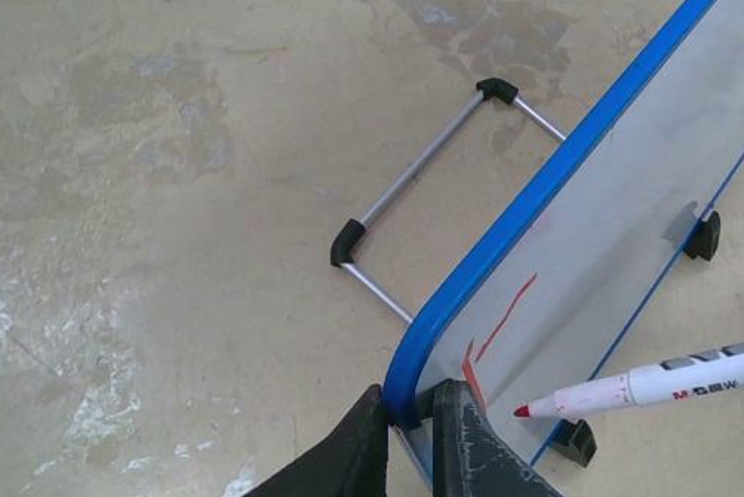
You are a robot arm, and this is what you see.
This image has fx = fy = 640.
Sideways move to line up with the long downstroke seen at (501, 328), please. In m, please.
Right 0.019 m.
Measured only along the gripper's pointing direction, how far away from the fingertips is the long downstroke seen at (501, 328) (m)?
Roughly 0.015 m.
